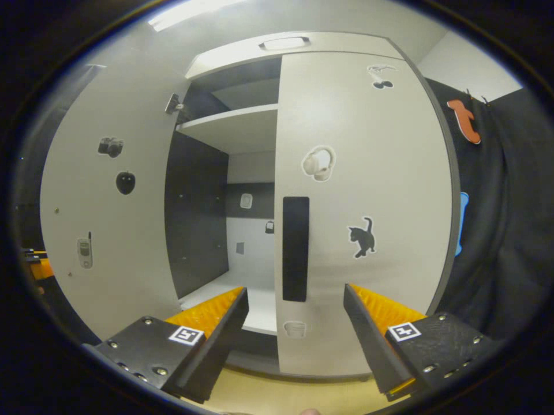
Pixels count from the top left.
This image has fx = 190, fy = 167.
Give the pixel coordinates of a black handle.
(295, 248)

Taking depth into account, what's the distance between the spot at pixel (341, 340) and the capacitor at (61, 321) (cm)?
capacitor not visible

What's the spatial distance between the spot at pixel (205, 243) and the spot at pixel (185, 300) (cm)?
17.6

